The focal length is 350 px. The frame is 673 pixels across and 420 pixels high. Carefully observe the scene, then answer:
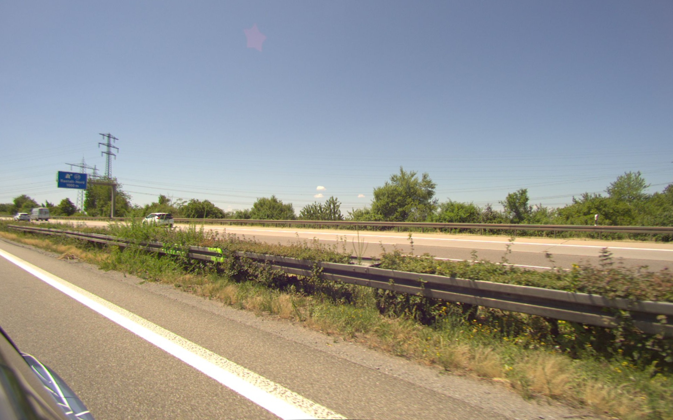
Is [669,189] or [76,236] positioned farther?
[669,189]

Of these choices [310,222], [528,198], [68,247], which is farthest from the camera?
[310,222]

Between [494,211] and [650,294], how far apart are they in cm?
2293

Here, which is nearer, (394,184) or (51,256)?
(51,256)

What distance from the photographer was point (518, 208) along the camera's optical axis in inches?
924

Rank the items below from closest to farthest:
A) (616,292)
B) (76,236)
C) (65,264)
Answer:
1. (616,292)
2. (65,264)
3. (76,236)

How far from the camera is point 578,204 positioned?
3548 cm

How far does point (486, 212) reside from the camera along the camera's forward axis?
24582mm

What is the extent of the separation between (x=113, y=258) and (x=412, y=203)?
23447 millimetres

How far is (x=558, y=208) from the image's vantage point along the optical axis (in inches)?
1402

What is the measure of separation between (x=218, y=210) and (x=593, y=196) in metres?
47.2

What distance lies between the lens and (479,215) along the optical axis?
25.4m

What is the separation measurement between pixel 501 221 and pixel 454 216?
314 centimetres

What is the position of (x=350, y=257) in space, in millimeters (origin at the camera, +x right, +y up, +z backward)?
(679, -1652, -12167)

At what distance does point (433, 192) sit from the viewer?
30048 millimetres

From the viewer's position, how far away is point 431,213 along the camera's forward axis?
30.9m

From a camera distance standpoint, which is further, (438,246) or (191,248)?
(438,246)

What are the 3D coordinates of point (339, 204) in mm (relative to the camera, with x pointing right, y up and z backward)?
(758, 351, -33743)

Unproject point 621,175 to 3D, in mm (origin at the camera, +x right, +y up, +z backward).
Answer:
(43781, 4806, -52668)

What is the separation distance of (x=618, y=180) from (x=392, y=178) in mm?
43612

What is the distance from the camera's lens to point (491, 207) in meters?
24.5

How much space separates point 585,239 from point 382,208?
51.9ft

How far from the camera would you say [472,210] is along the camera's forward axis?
25.7 metres
